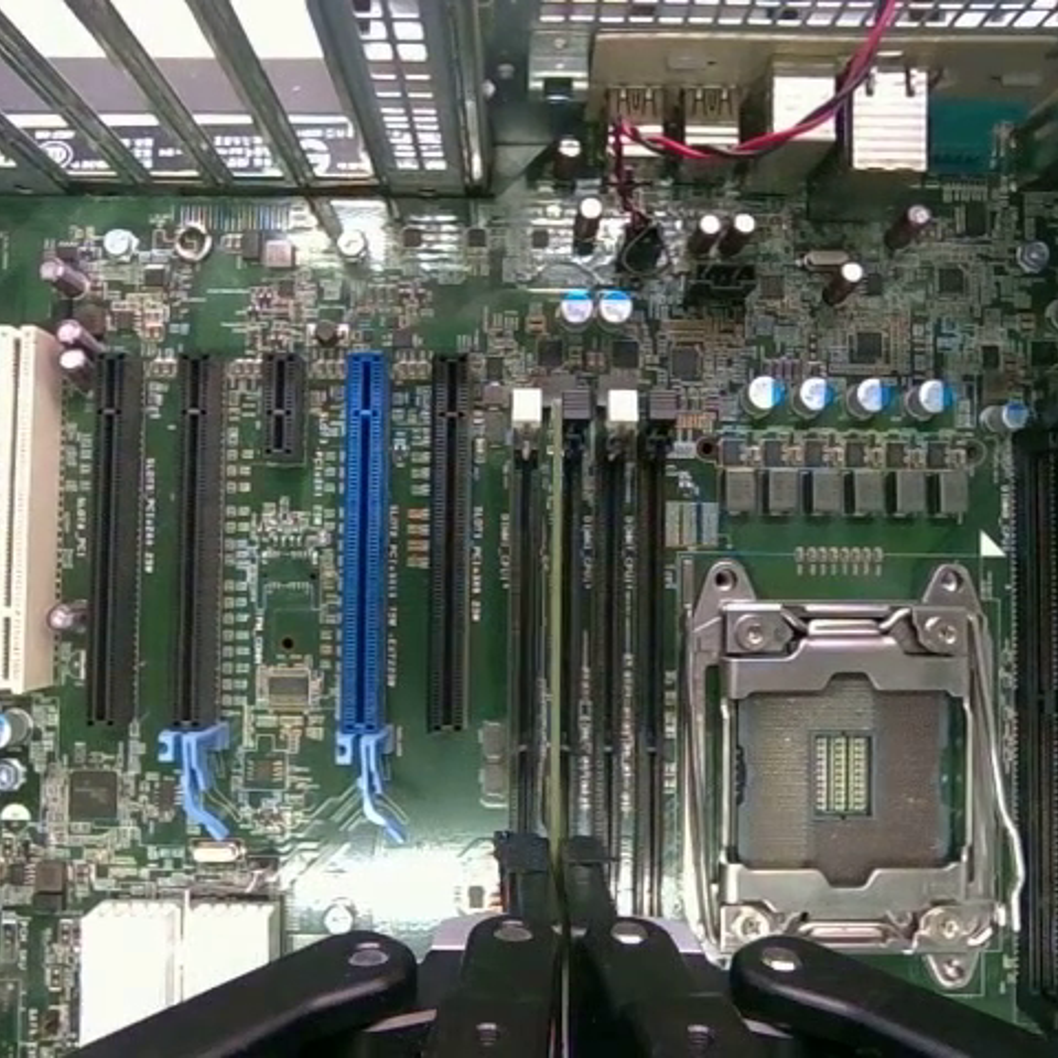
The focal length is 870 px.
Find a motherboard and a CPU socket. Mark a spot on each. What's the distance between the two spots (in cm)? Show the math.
Motherboard: at (435, 530), depth ≈ 21.3 cm
CPU socket: at (847, 814), depth ≈ 20.9 cm
Gap in the image plane ≈ 12.1 cm
Depth gap = 21.3 - 20.9 = 0.4 cm
Straight-line distance = sqrt(gap in the image plane^2 + depth gap^2) = sqrt(12.1^2 + 0.4^2) = 12.1 cm
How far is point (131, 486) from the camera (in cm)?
21.4
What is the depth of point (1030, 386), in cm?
21.6
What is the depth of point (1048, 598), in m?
0.211
